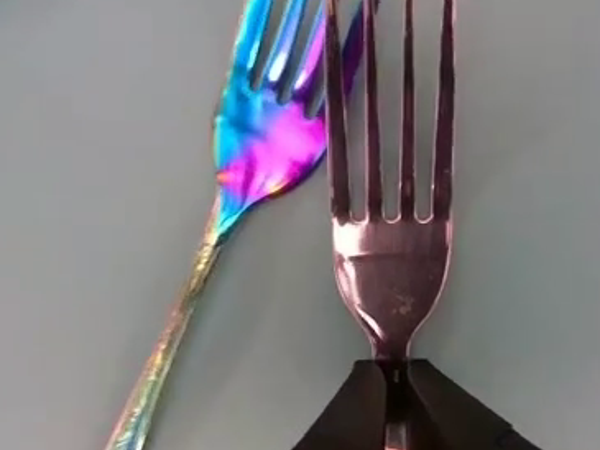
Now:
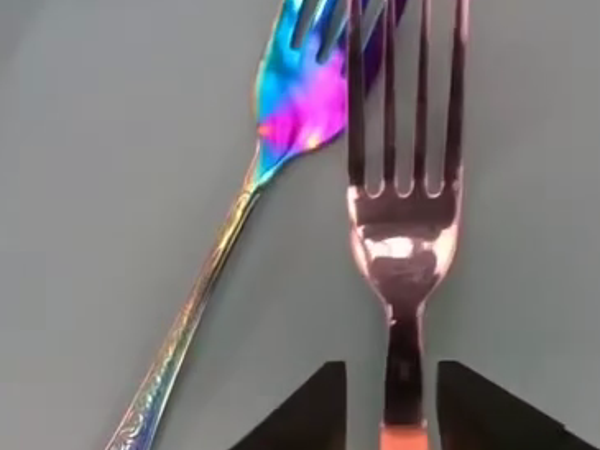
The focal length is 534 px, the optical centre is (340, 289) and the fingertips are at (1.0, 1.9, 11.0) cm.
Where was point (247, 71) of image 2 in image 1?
[205, 111]
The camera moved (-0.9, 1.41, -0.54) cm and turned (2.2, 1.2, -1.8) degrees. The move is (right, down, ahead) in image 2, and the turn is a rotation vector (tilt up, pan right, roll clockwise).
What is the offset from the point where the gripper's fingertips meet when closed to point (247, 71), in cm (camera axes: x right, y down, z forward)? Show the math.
Same point in image 1: (205, 111)
Lens distortion: small
Without the rotation = (205, 111) rotated by (-2.2, -1.2, 1.8) degrees = (200, 128)
Shift in y = 128 - 71 = 57 px
Pixels from centre = 128 - 289 = -161 px
Depth = (focal length * move down - pixels from centre * move ahead) / shift = (534 * 1.41 - (-161) * (-0.54)) / 57 = (752.94 - 86.94) / 57 = 666 / 57 = 11.7 cm
Right of the camera = (x - centre x) * depth / focal length = (247 - 340) * 11.7 / 534 = -2.0 cm
Down from the camera = (y - centre y) * depth / focal length = (71 - 289) * 11.7 / 534 = -4.8 cm
Offset = (right, down, depth) - fingertips = (-2.0, -4.8, 11.7) - (1.0, 1.9, 11.0) = (-3.0, -6.7, 0.7) cm
If I closed now, would that point be between the fingertips? no
